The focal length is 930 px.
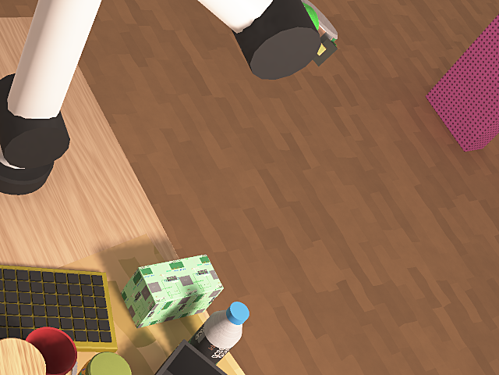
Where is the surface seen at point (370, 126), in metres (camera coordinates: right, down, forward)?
(0.454, -0.226, 3.486)

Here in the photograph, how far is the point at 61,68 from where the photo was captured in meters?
1.268

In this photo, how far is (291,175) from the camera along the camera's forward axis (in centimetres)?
310.4

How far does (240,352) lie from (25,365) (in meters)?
1.466

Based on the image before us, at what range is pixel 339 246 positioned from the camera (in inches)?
118.18

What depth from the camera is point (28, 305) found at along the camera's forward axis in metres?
1.306

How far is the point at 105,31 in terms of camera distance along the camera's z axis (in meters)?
3.099

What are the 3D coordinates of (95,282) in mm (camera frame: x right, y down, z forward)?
(-229, 141, 1385)

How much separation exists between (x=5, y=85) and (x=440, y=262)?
2.127 metres

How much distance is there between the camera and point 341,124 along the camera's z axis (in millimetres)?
3409

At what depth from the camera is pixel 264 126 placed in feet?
10.467

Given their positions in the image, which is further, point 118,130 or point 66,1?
point 118,130

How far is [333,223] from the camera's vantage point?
120.24 inches

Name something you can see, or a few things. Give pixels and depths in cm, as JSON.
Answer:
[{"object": "bottle", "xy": [221, 332], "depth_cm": 131.1}]

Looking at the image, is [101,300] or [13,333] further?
[101,300]

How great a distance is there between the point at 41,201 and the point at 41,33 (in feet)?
1.055

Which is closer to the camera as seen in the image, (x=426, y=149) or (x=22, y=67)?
(x=22, y=67)

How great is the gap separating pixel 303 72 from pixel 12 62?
1999 mm
